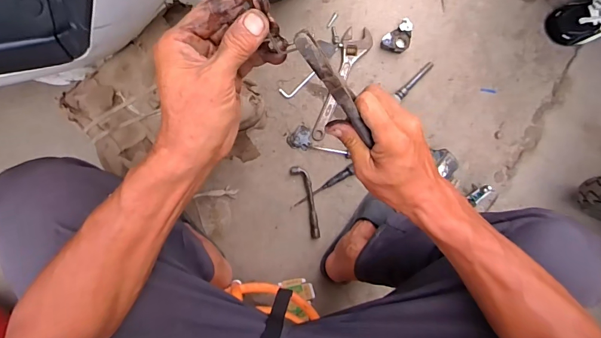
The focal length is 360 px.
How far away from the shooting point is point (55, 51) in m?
0.490

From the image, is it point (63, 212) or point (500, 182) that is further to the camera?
point (500, 182)

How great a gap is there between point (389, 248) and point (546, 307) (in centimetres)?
31.6

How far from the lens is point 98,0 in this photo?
0.350 m

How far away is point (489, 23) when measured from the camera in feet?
3.052

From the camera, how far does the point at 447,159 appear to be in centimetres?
83.2

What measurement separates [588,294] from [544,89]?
2.333 feet

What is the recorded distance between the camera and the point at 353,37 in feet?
2.841

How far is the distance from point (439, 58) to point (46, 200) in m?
0.875

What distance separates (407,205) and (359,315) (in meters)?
0.226

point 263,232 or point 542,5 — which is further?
point 542,5

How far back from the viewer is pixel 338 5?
2.875ft

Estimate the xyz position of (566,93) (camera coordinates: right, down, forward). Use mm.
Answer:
(694, -197, 938)

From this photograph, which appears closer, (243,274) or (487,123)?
(243,274)

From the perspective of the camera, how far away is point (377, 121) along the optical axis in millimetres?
333

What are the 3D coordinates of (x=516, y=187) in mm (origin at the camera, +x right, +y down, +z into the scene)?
(552, 47, 919)

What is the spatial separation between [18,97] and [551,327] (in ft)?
3.201

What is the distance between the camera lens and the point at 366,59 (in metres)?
0.873

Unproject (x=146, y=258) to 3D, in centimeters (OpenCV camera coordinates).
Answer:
(-14.1, 8.2, 32.9)

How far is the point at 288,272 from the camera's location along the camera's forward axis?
0.835 metres

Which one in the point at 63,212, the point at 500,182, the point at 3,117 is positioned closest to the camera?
the point at 63,212

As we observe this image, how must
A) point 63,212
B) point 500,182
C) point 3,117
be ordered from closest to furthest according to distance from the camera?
point 63,212 → point 3,117 → point 500,182

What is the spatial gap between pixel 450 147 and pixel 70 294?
2.789 feet
